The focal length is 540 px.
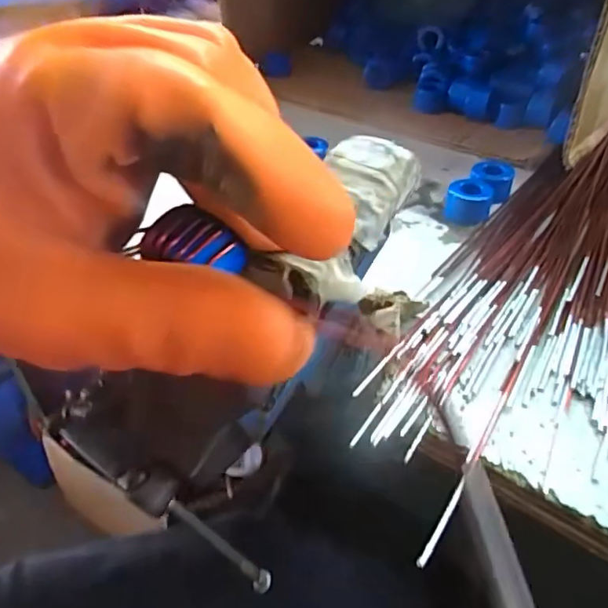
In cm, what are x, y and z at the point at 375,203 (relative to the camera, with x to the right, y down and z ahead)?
(2.8, -3.9, 21.2)

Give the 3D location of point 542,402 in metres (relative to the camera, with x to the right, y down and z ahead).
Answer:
(0.101, 0.041, 0.235)

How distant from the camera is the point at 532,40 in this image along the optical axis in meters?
0.487

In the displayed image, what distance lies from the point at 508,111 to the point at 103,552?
0.483 m

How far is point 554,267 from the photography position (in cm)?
29.7

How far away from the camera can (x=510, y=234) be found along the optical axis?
32.2 cm

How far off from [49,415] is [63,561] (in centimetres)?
34.9

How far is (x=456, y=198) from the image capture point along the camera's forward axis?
0.339 m

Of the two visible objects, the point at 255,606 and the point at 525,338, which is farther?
the point at 255,606

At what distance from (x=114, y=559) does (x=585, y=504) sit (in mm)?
376

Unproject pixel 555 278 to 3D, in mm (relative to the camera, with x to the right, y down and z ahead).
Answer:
(133, -14, 292)

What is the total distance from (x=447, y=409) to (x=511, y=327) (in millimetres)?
62

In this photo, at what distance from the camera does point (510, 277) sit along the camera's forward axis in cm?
29.0

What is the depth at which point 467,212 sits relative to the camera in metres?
0.342

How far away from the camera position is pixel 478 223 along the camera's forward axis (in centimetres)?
33.9

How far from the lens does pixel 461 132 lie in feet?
1.408

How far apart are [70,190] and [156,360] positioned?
49 mm

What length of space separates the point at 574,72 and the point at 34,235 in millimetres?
421

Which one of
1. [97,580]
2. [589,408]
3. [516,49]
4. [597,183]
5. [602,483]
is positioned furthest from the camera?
[516,49]

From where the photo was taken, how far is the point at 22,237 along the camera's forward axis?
0.137 m

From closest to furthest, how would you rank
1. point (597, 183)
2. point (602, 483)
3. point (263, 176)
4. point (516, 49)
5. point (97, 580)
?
1. point (263, 176)
2. point (602, 483)
3. point (597, 183)
4. point (97, 580)
5. point (516, 49)

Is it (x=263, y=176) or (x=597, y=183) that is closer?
(x=263, y=176)

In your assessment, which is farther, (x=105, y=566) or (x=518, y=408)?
(x=105, y=566)
